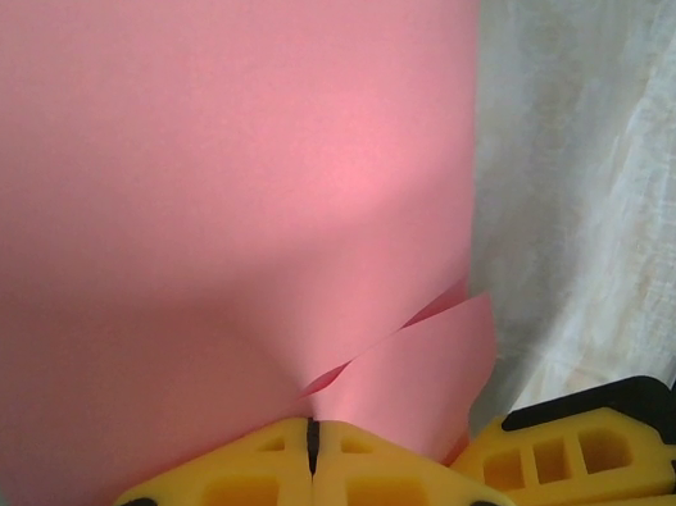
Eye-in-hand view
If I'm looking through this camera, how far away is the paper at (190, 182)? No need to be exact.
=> It's 0.07 meters away.
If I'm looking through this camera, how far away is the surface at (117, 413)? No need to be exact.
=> It's 0.07 meters away.
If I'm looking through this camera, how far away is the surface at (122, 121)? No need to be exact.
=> It's 0.06 meters away.
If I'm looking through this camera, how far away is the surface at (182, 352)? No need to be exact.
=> It's 0.07 meters away.
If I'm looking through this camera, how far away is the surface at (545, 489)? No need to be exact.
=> It's 0.12 meters away.
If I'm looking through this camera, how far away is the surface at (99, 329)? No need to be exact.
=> It's 0.06 meters away.
